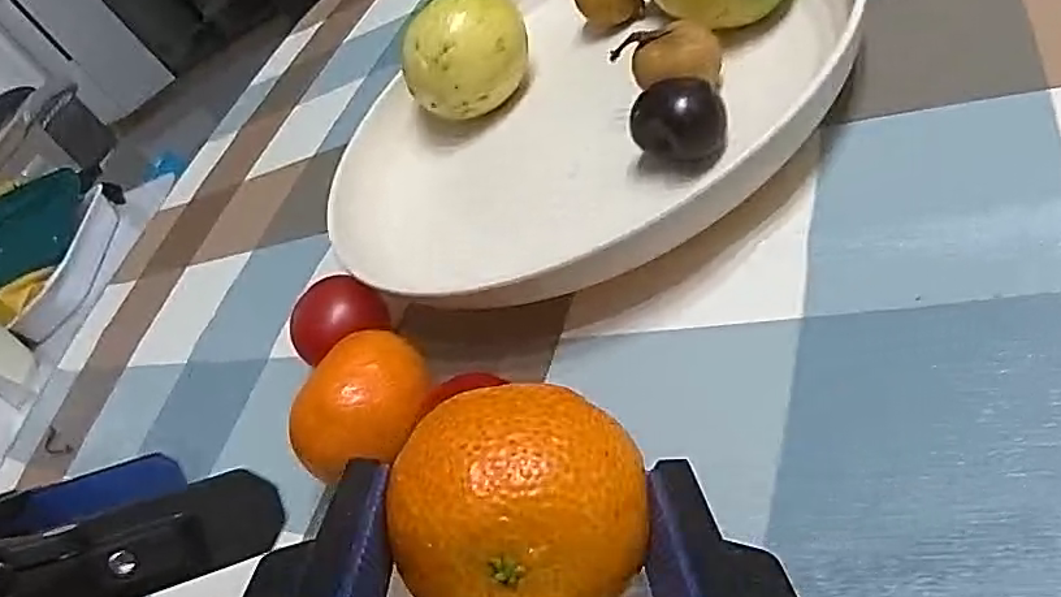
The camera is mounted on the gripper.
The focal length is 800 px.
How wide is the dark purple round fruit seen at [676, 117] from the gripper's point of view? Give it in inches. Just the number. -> 1.0
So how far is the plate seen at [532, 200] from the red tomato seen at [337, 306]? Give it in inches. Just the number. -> 2.8
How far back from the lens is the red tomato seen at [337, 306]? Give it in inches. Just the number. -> 9.3
